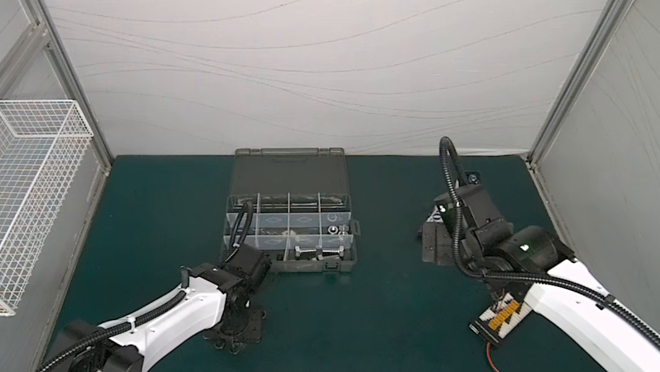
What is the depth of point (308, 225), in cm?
107.0
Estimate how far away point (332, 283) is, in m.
1.023
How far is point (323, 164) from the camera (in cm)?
125.1
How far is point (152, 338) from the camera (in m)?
0.500
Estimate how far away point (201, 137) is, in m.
1.225
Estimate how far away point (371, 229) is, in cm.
104.6
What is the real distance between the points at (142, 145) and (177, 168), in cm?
11.3
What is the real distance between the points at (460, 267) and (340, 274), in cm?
47.3
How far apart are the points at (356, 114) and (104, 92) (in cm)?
63.2
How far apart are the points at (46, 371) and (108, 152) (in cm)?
92.5
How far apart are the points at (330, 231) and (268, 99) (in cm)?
36.0
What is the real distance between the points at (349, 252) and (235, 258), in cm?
36.6
